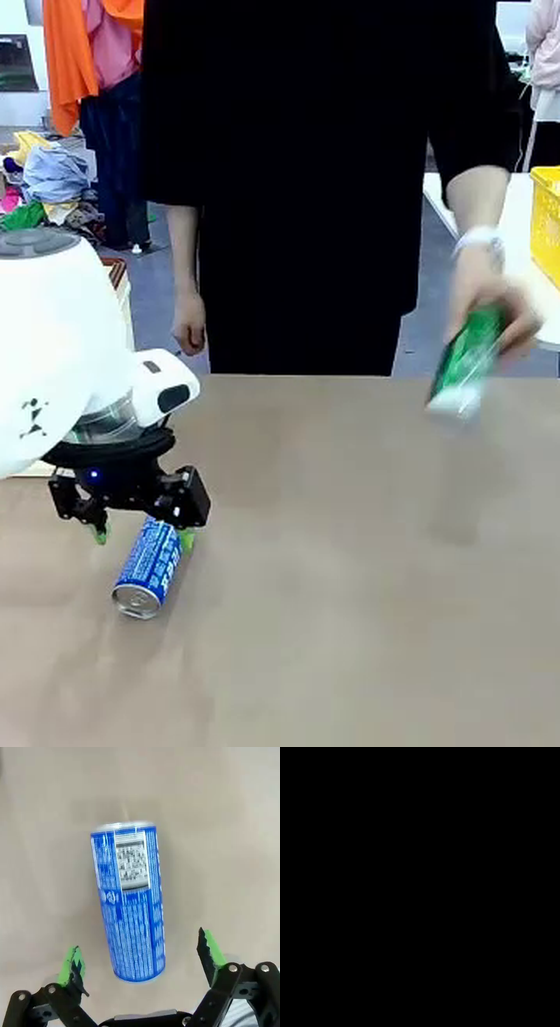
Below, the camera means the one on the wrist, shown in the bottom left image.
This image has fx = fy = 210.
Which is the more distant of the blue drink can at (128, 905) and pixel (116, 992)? Pixel (116, 992)
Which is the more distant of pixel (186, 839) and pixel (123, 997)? Pixel (123, 997)
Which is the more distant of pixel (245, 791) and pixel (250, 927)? Pixel (250, 927)
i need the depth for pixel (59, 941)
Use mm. 205 mm
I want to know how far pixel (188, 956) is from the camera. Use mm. 233 mm
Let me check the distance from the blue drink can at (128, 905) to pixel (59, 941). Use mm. 102 mm
